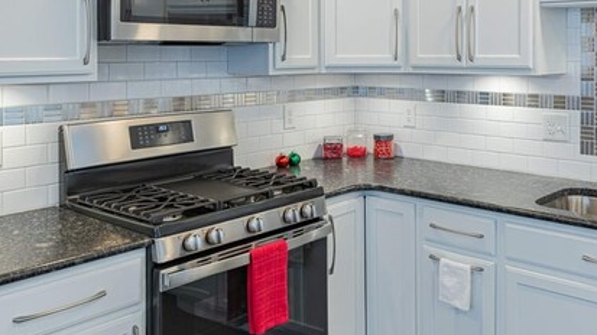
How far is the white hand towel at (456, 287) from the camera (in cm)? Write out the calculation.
Endpoints: (455, 260), (454, 307)
Real size ≈ 18.9 cm
Apparent size = √((455 − 454)² + (307 − 260)²) = 47 px
Focal length ≈ 670 px
Distance from the camera = focal length × real size / apparent size = 670 × 18.9 / 47 = 269.4 cm
